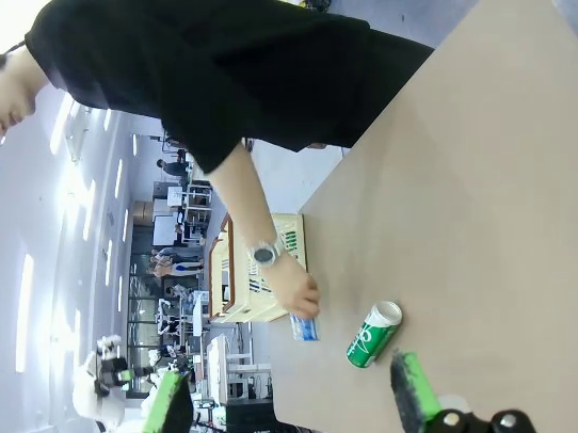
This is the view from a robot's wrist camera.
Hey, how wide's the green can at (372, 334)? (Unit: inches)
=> Probably around 2.0 inches.
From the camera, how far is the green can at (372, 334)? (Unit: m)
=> That's 0.609 meters.
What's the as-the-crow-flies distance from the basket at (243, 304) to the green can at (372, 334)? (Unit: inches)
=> My estimate is 15.9 inches.
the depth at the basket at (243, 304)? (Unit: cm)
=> 92.6 centimeters from the camera.
